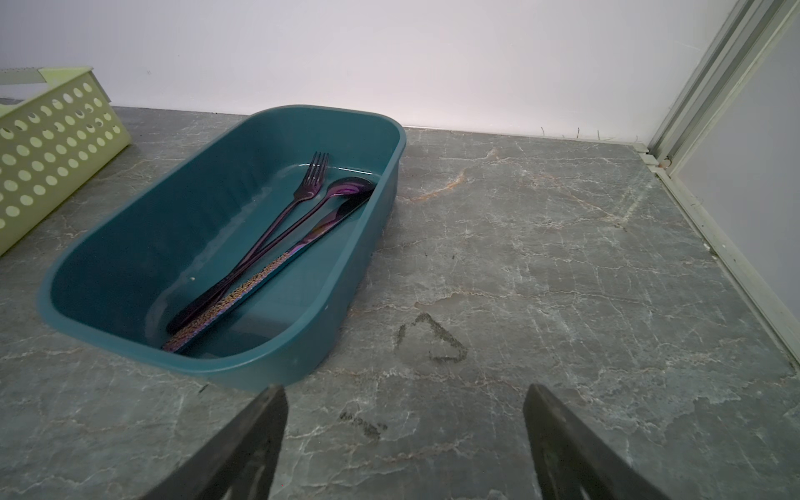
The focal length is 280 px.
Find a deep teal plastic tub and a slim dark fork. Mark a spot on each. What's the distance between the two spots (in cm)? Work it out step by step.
Deep teal plastic tub: at (173, 242), depth ≈ 20.8 cm
Slim dark fork: at (309, 188), depth ≈ 29.7 cm
Difference across the image ≈ 8.9 cm
Depth difference = 29.7 - 20.8 = 8.9 cm
Total distance = √(difference across the image² + depth difference²) = √(8.9² + 8.9²) = 12.6 cm
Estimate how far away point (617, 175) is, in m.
0.321
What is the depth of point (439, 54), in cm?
37.4
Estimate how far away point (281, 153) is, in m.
0.305
